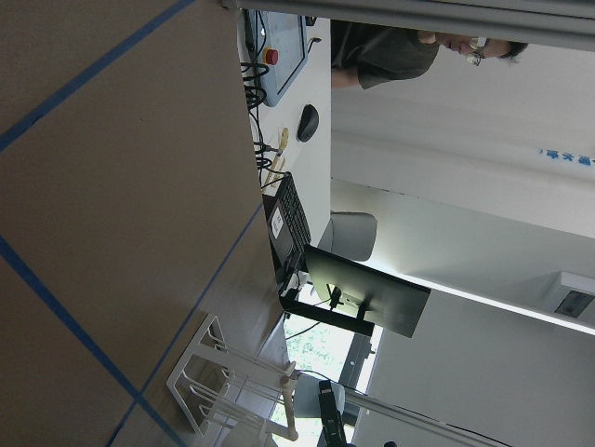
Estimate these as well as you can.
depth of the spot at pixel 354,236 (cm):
246.2
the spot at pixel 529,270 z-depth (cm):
243.3
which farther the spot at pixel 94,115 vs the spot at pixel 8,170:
spot at pixel 94,115
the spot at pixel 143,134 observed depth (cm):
46.6
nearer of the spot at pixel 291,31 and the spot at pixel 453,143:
spot at pixel 291,31
